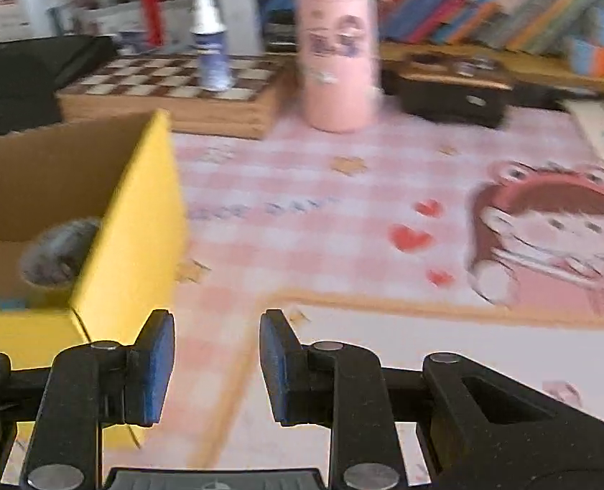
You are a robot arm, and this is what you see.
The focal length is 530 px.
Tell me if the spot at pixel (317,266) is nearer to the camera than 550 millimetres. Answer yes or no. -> yes
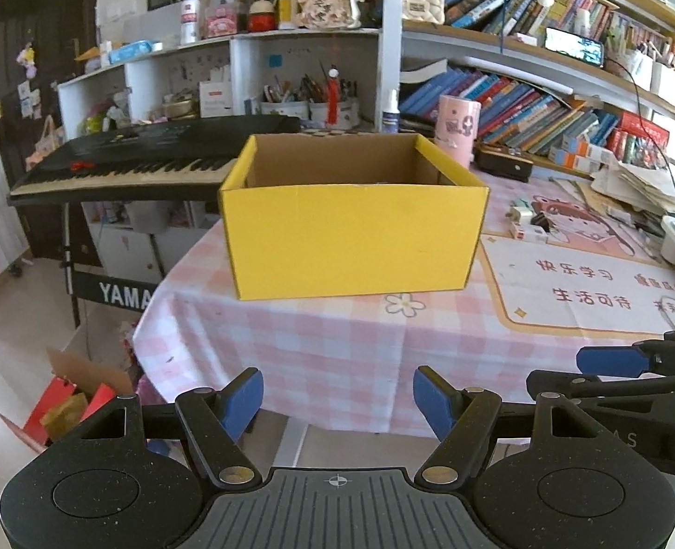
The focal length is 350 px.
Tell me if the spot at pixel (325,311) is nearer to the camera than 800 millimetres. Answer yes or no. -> yes
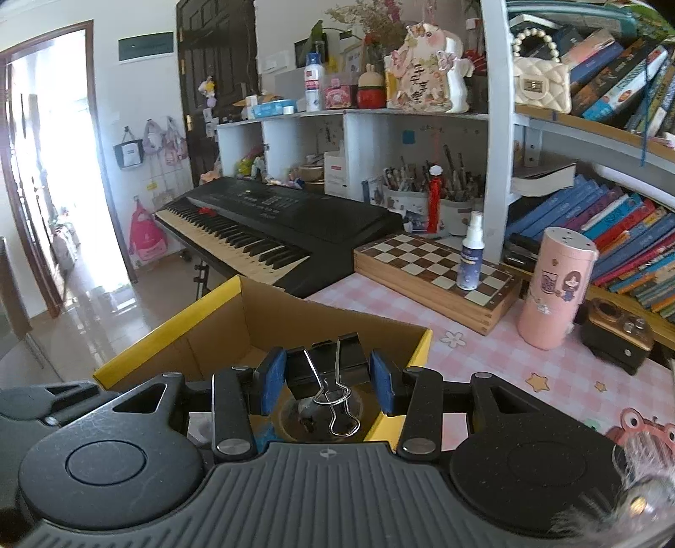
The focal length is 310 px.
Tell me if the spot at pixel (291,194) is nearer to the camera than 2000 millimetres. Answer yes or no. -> yes
